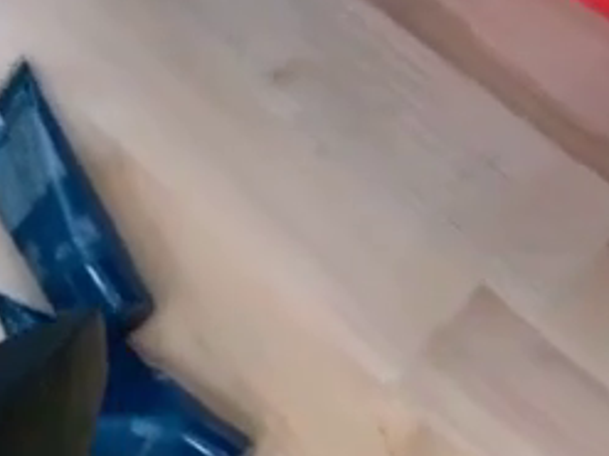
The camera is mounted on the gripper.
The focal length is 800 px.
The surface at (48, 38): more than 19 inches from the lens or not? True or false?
False

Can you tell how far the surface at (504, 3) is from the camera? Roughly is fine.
Looks like 9 inches.

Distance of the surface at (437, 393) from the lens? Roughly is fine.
I'd estimate 9 inches.

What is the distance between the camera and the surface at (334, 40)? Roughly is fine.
Roughly 10 inches from the viewpoint.

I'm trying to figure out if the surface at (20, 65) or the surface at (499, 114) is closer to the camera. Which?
I'd say the surface at (499, 114).

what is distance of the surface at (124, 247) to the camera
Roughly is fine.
That's 10 inches.

